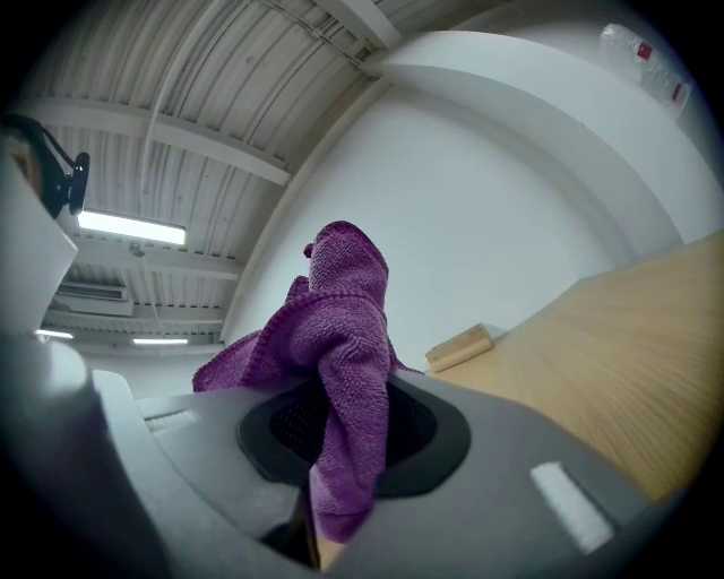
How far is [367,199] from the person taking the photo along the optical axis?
1001 millimetres

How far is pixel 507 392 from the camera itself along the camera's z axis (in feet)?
0.663

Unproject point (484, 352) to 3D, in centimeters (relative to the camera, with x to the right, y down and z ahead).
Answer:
(40.4, 21.7, 46.6)

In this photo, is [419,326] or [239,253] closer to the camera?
[419,326]

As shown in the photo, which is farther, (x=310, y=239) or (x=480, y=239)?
(x=310, y=239)

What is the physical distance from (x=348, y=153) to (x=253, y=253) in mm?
1565

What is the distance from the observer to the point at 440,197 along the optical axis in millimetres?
722

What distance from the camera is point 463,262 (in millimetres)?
654

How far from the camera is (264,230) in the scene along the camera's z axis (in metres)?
1.694

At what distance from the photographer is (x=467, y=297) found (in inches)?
24.91

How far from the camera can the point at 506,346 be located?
39.4 cm

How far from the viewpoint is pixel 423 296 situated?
0.752 m

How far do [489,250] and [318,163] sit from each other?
1.527 meters

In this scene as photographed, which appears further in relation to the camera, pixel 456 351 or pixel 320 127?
pixel 320 127

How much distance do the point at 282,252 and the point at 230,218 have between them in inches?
38.26

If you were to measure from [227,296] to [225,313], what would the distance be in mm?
527

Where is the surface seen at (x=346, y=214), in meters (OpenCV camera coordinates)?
(-0.092, -0.477, 1.097)
